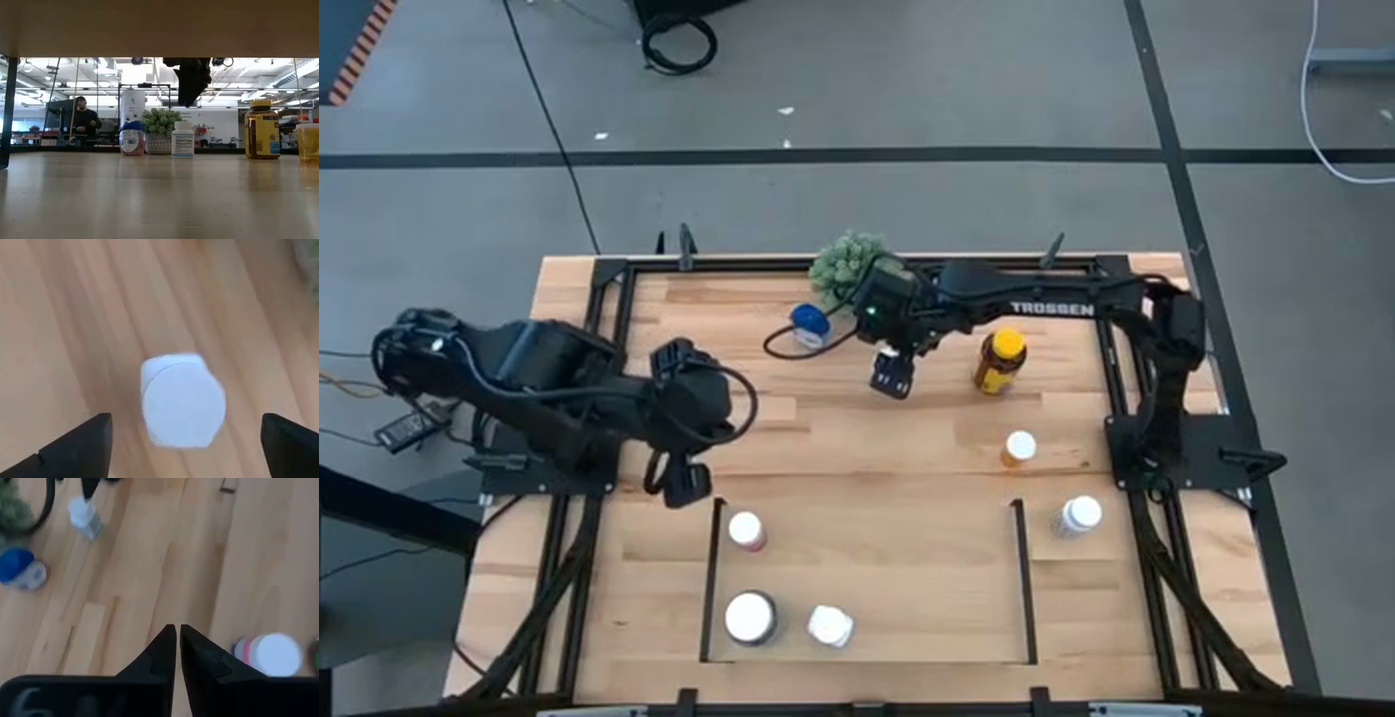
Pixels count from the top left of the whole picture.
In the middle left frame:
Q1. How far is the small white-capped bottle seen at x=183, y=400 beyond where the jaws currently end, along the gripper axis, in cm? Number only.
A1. 3.6

